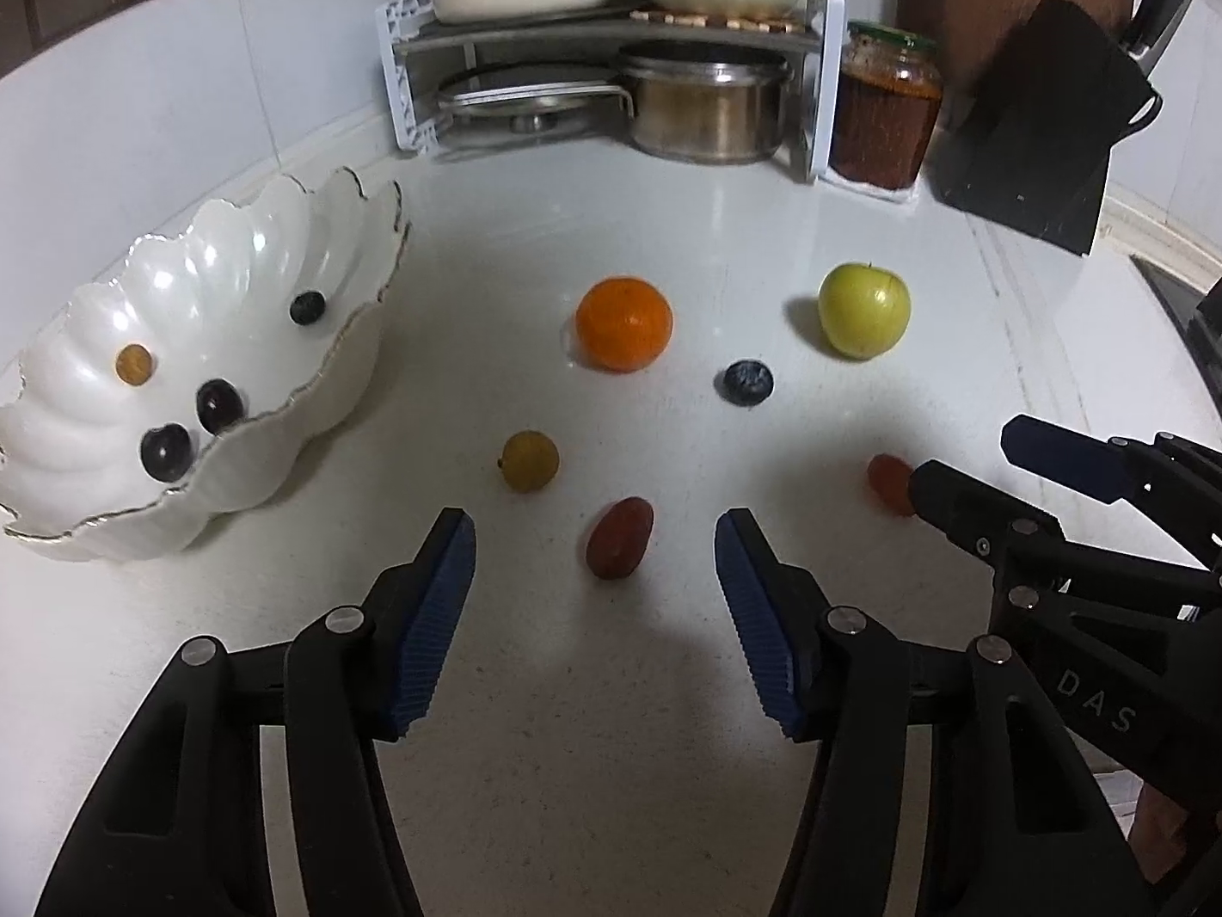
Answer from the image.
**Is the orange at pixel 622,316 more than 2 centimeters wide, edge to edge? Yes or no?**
yes

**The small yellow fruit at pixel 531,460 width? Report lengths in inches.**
Approximately 0.9 inches.

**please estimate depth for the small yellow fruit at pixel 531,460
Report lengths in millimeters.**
Estimated at 192 millimeters.

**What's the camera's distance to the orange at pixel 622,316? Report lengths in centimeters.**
Roughly 22.8 centimeters from the viewpoint.

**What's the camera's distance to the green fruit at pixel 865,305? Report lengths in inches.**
Somewhere near 8.6 inches.

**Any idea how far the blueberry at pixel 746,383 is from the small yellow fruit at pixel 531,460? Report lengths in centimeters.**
Roughly 9.7 centimeters in a straight line.

